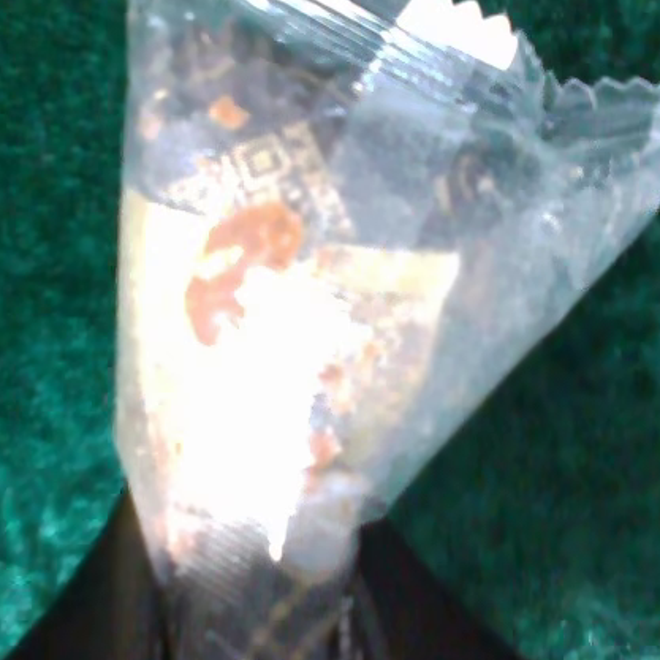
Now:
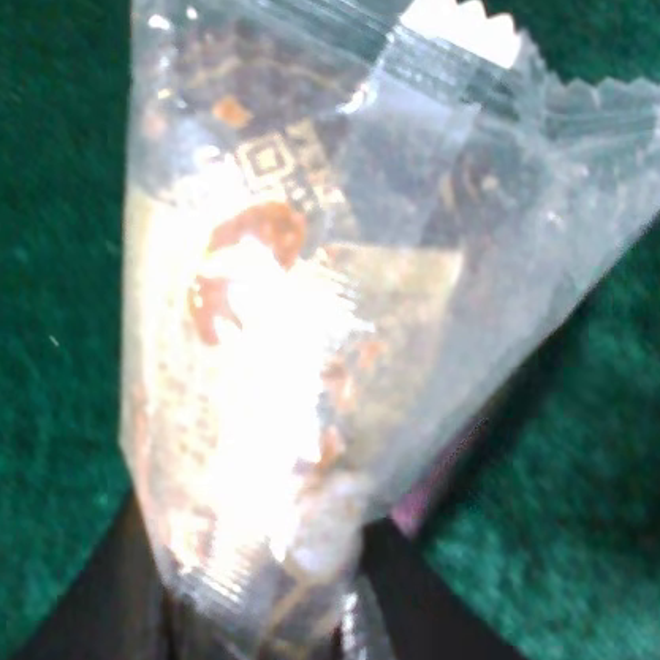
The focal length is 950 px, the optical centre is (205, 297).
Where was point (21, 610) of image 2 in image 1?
out of view
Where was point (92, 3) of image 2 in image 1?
out of view
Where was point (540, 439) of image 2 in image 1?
out of view
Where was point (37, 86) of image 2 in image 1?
out of view
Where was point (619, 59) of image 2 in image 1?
out of view
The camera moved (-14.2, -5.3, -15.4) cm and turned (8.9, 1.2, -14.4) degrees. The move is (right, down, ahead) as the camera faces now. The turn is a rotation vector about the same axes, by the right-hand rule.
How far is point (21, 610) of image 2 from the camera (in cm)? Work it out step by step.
Match in image 1: out of view, so can't triangulate
Estimated depth ≈ 33.4 cm
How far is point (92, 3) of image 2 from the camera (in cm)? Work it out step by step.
Match in image 1: out of view, so can't triangulate
Estimated depth ≈ 29.6 cm
